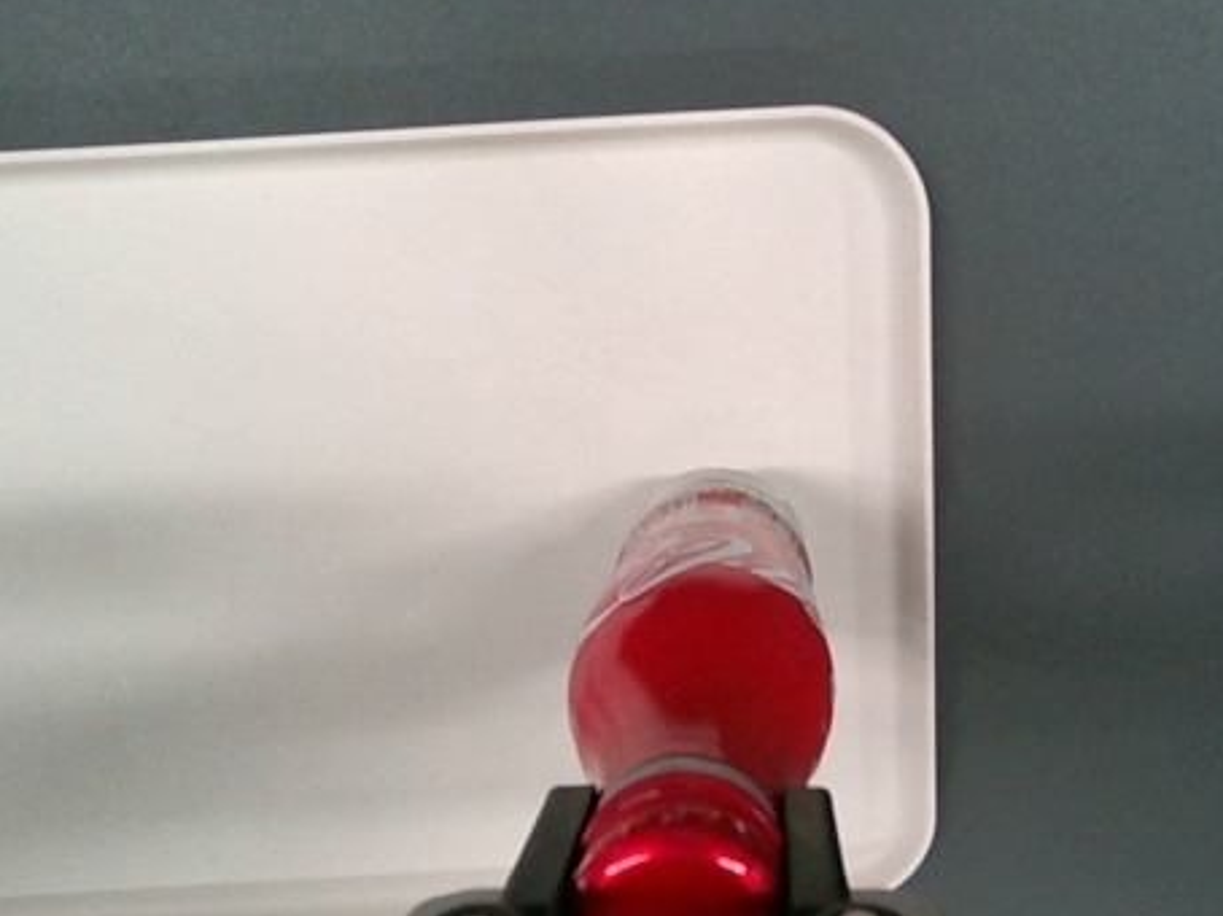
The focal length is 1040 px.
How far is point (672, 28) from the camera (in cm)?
29.8
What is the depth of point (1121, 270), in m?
0.321
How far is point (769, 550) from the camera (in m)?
0.236
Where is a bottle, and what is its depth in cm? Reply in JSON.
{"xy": [704, 661], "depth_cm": 18.0}
